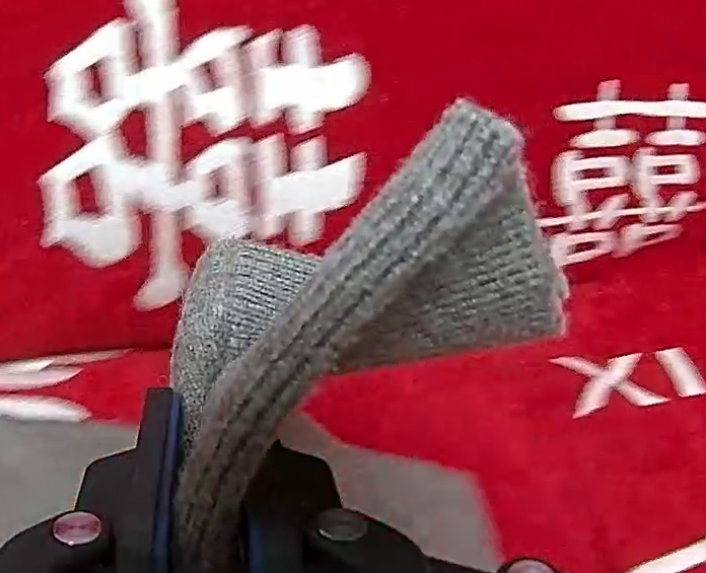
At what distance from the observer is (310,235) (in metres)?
0.385

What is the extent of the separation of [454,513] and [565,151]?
261mm

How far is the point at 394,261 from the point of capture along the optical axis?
8.3 cm

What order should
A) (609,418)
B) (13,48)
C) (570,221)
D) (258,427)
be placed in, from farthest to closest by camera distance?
(570,221)
(609,418)
(13,48)
(258,427)

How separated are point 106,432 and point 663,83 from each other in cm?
46.4

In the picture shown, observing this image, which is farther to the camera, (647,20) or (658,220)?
(658,220)

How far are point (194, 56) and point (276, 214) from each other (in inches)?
4.20

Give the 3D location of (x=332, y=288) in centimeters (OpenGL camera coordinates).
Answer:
(-0.3, 0.0, -8.3)

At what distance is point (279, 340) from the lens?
0.276ft

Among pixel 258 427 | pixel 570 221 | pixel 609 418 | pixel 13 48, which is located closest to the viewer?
pixel 258 427

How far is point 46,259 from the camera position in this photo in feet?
1.134

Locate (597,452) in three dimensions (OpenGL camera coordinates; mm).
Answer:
(157, -102, -361)

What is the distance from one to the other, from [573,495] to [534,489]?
25mm

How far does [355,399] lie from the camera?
391mm

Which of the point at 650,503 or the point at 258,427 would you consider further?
the point at 650,503

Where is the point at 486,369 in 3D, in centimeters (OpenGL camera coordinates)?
(9.7, -5.9, -43.9)

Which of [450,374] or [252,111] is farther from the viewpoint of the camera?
[450,374]

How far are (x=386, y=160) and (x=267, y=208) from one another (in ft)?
0.274

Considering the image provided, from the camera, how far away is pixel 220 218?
0.363 m

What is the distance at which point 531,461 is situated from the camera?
365 millimetres

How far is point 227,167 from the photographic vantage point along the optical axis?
14.01 inches

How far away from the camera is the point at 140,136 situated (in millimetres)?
337

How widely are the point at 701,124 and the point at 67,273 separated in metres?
0.489
